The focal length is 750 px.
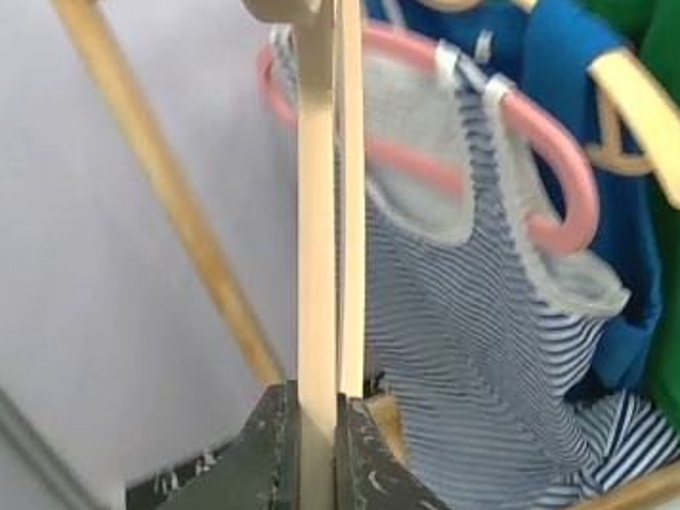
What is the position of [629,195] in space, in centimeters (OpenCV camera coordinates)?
(17.3, -3.5, 44.9)

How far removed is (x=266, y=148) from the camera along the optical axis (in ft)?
2.457

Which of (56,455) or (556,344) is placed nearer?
(556,344)

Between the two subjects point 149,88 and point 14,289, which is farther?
point 14,289

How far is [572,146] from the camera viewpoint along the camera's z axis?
14.16 inches

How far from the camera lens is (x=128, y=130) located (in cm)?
47.8

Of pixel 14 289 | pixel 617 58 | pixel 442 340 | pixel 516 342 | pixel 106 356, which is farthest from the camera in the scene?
pixel 106 356

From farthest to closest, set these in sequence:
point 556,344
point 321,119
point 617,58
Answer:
point 556,344, point 617,58, point 321,119

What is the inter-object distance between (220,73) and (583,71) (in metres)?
0.398

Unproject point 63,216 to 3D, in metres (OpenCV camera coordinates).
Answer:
(-0.269, -0.037, 0.726)

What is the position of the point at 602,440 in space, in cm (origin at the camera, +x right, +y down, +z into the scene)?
(21.5, 15.2, 59.9)

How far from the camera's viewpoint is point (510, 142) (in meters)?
0.396

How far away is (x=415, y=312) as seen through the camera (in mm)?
636

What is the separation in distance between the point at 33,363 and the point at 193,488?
0.773 metres

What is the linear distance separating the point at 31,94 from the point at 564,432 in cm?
53.0

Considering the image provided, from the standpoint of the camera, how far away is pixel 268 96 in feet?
2.372

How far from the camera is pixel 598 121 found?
410 millimetres

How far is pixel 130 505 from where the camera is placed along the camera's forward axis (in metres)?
0.881

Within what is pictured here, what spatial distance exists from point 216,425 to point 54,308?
24.9 centimetres

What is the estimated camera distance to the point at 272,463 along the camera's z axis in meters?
0.100

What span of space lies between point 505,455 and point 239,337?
27.7 cm

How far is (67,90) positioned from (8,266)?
0.620ft

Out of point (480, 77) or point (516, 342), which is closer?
point (480, 77)
